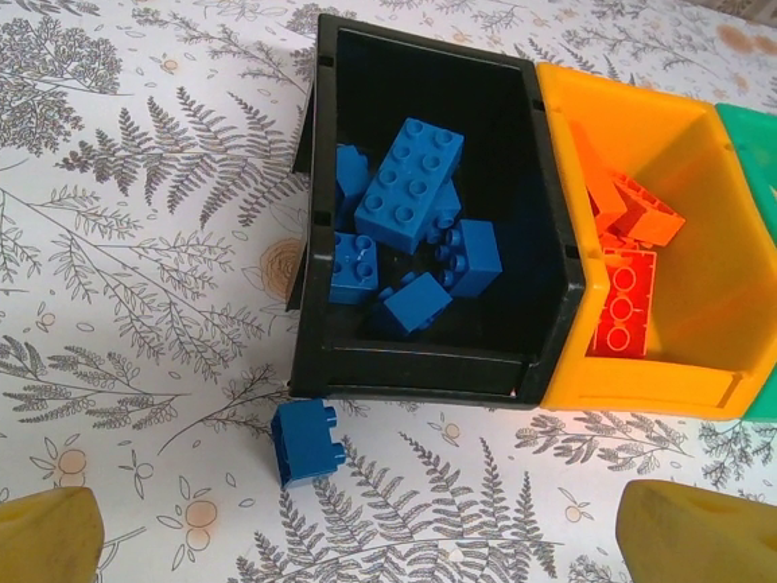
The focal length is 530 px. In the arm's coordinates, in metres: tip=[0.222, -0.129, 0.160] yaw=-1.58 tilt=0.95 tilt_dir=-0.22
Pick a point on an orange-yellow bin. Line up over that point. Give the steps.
Orange-yellow bin: at (723, 329)
Going straight down, the gripper lands at: (263, 550)
Gap right in the picture ≈ 0.233 m
Gap up in the picture ≈ 0.107 m
Picture right, in the arm's axes = (cos(yaw), sin(yaw)) = (cos(-1.58), sin(-1.58)) = (-0.009, -1.000)
Picture up, in the arm's axes = (-sin(yaw), cos(yaw)) = (1.000, -0.009)
Move = gap right × picture right + gap up × picture up = 0.233 × (-0.009, -1.000) + 0.107 × (1.000, -0.009) = (0.105, -0.234) m
Goal = tip + move = (0.222, -0.129) + (0.105, -0.234) = (0.327, -0.363) m
Distance to move = √(0.105² + (-0.234)²) = 0.256 m
Lined up to begin with (within 0.02 m)? 0.256 ≥ 0.02, so no
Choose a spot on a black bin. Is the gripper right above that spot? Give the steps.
Black bin: at (313, 261)
Going straight down, the gripper lands at: (263, 550)
Gap right in the picture ≈ 0.003 m
Gap up in the picture ≈ 0.096 m
Picture right, in the arm's axes = (cos(yaw), sin(yaw)) = (cos(-1.58), sin(-1.58)) = (-0.009, -1.000)
Picture up, in the arm's axes = (-sin(yaw), cos(yaw)) = (1.000, -0.009)
Move = gap right × picture right + gap up × picture up = 0.003 × (-0.009, -1.000) + 0.096 × (1.000, -0.009) = (0.096, -0.004) m
Goal = tip + move = (0.222, -0.129) + (0.096, -0.004) = (0.318, -0.133) m
Distance to move = √(0.096² + (-0.004)²) = 0.096 m
Lined up (within 0.02 m)? 0.096 ≥ 0.02, so no
